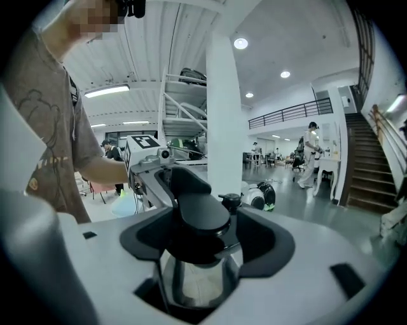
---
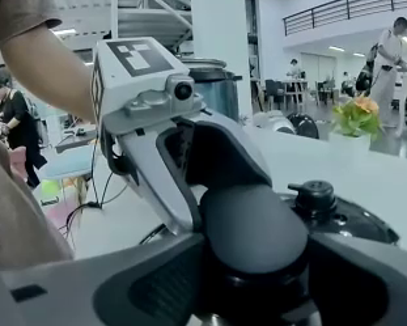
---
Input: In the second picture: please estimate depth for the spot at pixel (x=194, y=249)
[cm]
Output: Around 9 centimeters.
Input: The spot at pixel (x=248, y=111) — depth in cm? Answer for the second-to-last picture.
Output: Around 650 centimeters.
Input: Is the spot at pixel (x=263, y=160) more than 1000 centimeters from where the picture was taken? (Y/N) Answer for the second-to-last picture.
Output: N.
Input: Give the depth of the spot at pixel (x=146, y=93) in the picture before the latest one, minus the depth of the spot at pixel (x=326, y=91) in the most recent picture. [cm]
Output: -286 centimeters.
